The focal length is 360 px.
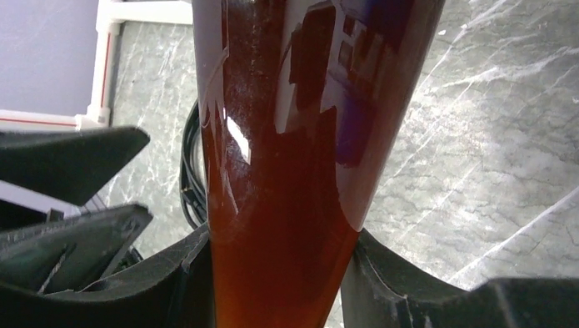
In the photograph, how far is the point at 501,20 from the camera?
204 mm

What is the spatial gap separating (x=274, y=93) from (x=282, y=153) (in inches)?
0.55

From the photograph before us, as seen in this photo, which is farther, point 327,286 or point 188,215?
point 188,215

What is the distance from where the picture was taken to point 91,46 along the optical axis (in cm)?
63.0

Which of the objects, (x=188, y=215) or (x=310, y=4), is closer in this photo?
(x=310, y=4)

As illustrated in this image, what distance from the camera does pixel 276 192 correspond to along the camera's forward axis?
8.9 centimetres

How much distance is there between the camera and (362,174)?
91mm

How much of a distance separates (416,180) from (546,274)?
8.7 centimetres

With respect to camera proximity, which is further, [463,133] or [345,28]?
[463,133]

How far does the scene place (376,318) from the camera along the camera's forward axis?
0.07 metres

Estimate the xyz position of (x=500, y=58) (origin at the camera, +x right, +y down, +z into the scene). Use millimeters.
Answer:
(121, -60, 204)

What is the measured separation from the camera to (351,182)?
0.09 m

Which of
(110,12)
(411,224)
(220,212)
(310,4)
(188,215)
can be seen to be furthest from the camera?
(110,12)

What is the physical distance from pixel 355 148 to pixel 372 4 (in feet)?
0.10

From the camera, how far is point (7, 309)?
38 mm

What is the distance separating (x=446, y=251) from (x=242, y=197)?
0.575ft

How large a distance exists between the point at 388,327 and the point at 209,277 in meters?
0.06

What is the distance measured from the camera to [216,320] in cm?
11.0

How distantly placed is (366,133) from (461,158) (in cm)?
15.7

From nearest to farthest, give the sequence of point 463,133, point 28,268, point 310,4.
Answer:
1. point 310,4
2. point 28,268
3. point 463,133

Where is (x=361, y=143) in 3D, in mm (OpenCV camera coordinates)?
(17, -5, 86)

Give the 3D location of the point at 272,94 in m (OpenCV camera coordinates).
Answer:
(-0.004, -0.015, 0.081)

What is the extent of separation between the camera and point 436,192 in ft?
0.74
